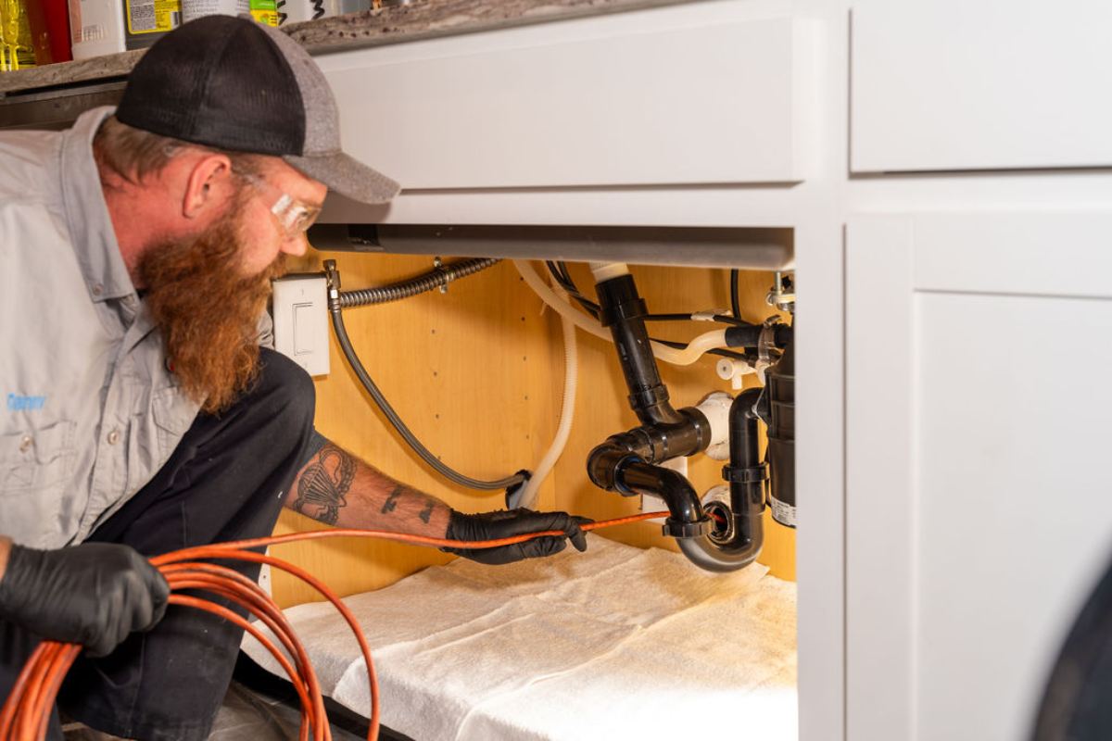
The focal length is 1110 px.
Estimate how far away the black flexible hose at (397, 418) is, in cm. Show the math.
Endpoints: (329, 312), (521, 484)
Real size ≈ 37.0 cm
Size in pixels = √((521 - 329)² + (484 - 312)²) = 258 px
Distance from the camera = focal length · real size / size in pixels = 1110 · 37.0 / 258 = 159.2 cm
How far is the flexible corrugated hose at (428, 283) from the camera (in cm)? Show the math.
Endpoints: (338, 304), (498, 260)
Real size ≈ 24.0 cm
Size in pixels = √((498 - 338)² + (304 - 260)²) = 166 px
Distance from the camera = focal length · real size / size in pixels = 1110 · 24.0 / 166 = 160.5 cm
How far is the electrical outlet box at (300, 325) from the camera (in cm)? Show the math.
Endpoints: (310, 273), (313, 377)
Real size ≈ 14.1 cm
Size in pixels = √((313 - 310)² + (377 - 273)²) = 104 px
Distance from the camera = focal length · real size / size in pixels = 1110 · 14.1 / 104 = 150.5 cm
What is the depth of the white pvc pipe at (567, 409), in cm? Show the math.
Endpoints: (569, 320), (529, 508)
Real size ≈ 28.7 cm
Size in pixels = √((569 - 529)² + (508 - 320)²) = 192 px
Distance from the camera = focal length · real size / size in pixels = 1110 · 28.7 / 192 = 165.9 cm
